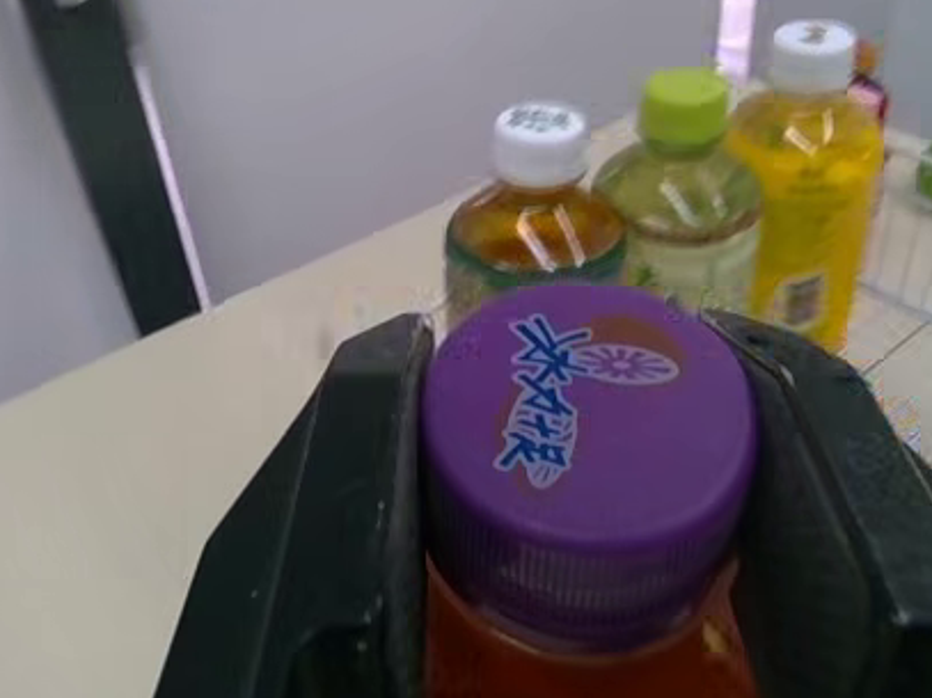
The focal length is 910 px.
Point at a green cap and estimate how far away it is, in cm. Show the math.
Pixel: (681, 113)
Edge pixels: (642, 106), (727, 106)
Size in pixels = 727 - 642 = 85 px
Real size: about 2.8 cm
Distance from the camera = focal length * real size / size in pixels = 910 * 2.8 / 85 = 30.0 cm
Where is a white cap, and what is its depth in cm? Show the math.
Pixel: (539, 145)
Edge pixels: (493, 145), (585, 145)
Size in pixels = 585 - 493 = 92 px
Real size: about 2.9 cm
Distance from the camera = focal length * real size / size in pixels = 910 * 2.9 / 92 = 28.7 cm
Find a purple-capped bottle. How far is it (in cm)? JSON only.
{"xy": [589, 415], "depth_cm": 7.9}
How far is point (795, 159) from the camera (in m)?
0.343
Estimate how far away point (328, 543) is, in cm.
6.1
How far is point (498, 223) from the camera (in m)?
0.301
